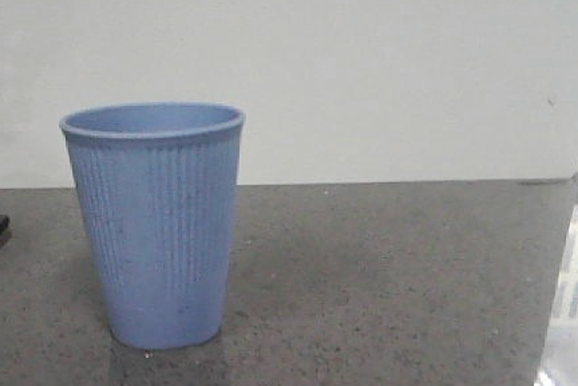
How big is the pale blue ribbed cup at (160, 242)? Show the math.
Actual size: about 12.1 cm
Edge pixels: (151, 104), (167, 347)
Apparent size = sqrt((167 - 151)^2 + (347 - 104)^2) = 244 px
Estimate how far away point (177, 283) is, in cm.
28.4
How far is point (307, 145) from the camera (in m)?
0.579
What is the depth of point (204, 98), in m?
0.560
